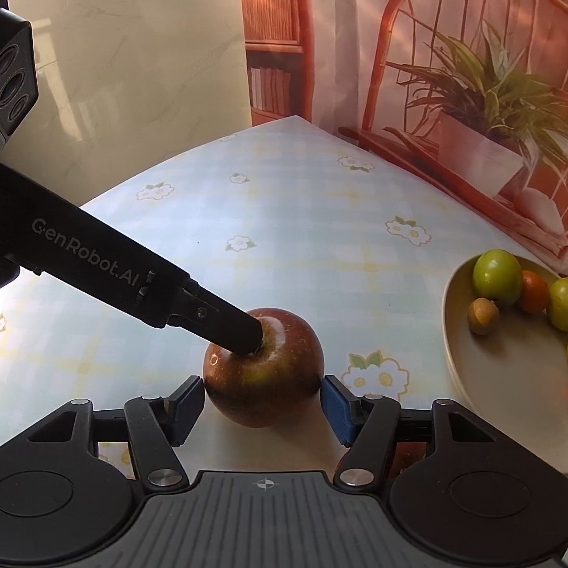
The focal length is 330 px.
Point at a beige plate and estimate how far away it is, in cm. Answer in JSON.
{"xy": [513, 375], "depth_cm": 18.7}
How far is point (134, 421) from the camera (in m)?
0.08
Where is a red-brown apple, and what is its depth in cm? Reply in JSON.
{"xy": [272, 383], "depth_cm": 12.8}
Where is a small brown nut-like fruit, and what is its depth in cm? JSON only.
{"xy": [484, 314], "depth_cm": 19.6}
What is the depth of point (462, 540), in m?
0.04
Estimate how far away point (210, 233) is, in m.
0.30
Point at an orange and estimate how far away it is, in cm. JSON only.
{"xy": [535, 289], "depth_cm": 20.1}
